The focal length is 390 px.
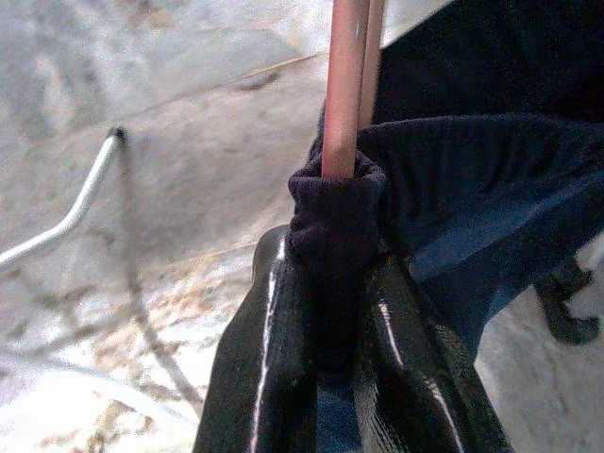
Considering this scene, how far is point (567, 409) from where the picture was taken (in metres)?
0.58

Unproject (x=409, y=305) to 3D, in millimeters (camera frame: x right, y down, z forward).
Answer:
(18, 13, 63)

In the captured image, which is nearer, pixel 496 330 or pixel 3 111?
pixel 496 330

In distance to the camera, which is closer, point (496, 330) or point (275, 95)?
point (496, 330)

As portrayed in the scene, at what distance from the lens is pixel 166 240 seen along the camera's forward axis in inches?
29.19

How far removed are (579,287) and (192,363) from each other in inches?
26.12

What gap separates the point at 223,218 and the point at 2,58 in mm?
651

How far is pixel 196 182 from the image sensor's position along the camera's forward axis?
0.75m

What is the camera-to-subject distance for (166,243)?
741mm

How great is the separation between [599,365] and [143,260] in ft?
2.65

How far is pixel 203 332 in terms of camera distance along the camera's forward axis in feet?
2.31

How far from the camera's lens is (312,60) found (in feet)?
2.42

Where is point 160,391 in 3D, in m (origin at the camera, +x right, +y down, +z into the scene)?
(-0.266, 0.311, 0.706)

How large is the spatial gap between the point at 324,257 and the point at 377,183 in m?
0.02

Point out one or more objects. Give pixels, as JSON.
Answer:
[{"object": "pink hanger", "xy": [344, 86]}]

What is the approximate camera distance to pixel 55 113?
81.6 centimetres

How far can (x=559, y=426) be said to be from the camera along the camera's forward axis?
0.58 meters

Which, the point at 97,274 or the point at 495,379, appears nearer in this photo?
the point at 495,379
